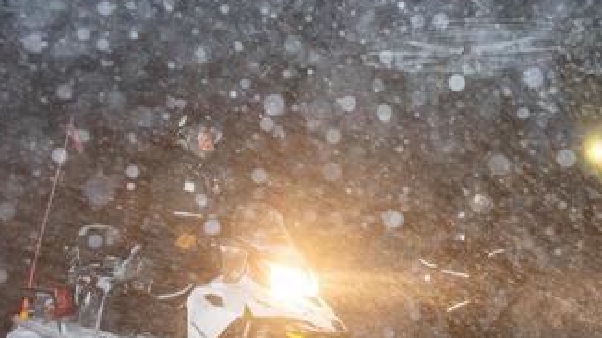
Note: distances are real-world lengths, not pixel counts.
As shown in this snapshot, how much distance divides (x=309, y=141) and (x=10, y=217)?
18.6ft

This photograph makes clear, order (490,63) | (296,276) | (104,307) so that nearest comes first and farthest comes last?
(296,276) < (104,307) < (490,63)

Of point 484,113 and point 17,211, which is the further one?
point 17,211

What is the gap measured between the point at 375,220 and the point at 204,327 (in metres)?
8.10

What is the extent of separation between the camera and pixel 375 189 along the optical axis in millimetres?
14440

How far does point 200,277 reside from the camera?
719 cm

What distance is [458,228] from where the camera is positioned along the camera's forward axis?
1418 centimetres

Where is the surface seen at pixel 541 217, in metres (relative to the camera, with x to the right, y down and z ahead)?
(4.06, 0.80, 13.67)

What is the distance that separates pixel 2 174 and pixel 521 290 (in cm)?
926

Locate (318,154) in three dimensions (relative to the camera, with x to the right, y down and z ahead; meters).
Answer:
(0.32, -0.25, 14.43)

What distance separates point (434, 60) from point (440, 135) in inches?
74.8

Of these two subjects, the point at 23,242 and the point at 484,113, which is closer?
the point at 484,113

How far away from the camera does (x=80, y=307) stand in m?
8.09

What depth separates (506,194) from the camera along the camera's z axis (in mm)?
13699

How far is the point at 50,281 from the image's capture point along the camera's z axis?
1535 cm

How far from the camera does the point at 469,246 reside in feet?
46.0

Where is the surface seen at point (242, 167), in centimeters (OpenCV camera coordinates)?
(-100, -2, 1480)

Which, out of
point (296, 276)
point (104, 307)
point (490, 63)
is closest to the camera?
point (296, 276)

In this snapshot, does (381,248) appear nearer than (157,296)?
No

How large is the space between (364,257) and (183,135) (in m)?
7.39

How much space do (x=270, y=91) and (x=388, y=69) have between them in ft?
6.71

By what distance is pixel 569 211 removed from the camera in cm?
1347

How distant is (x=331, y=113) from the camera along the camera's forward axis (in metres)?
13.4
